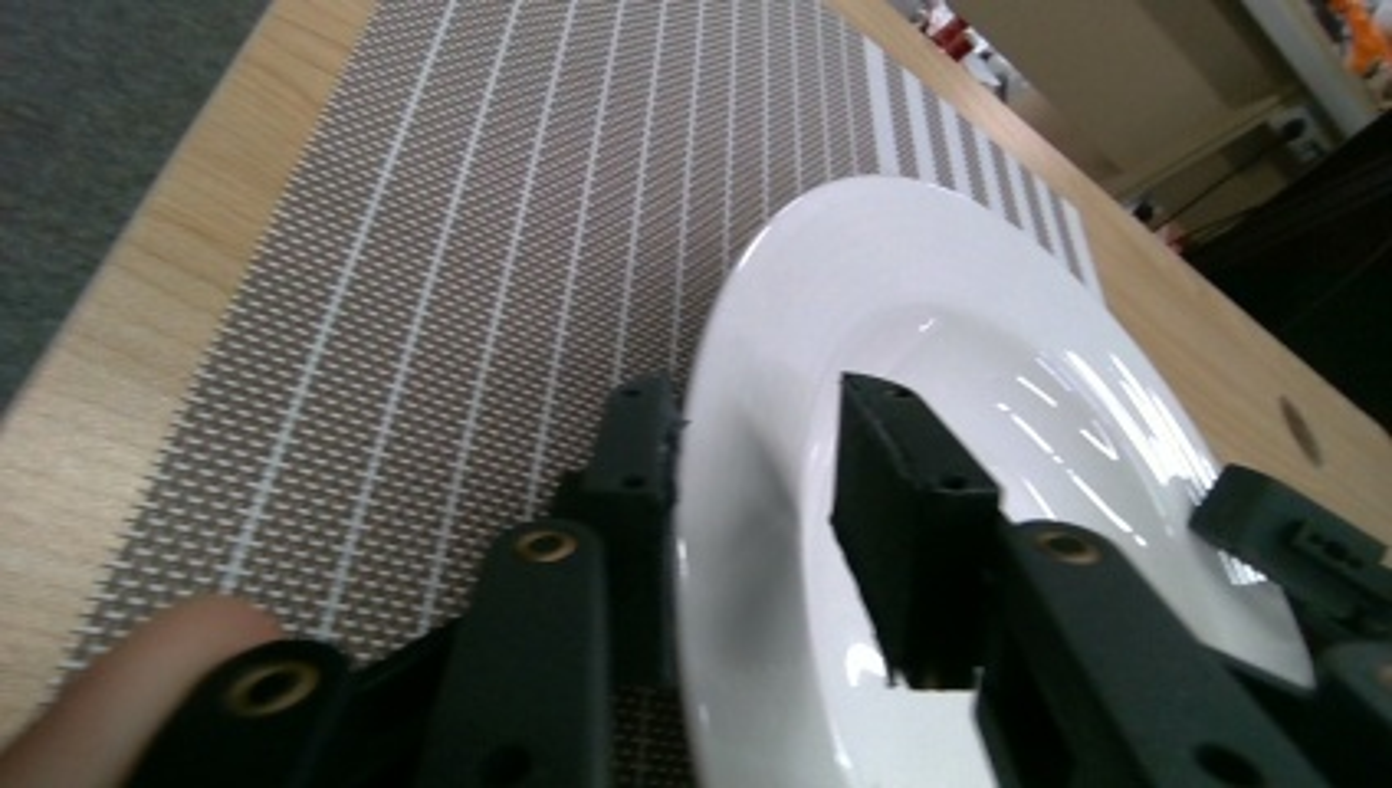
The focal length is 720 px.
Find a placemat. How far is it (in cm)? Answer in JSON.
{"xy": [563, 149], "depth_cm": 15.7}
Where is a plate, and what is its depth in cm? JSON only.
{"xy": [891, 287], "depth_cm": 16.6}
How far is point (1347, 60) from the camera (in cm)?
164.7
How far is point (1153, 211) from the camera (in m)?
1.848
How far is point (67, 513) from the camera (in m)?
0.085
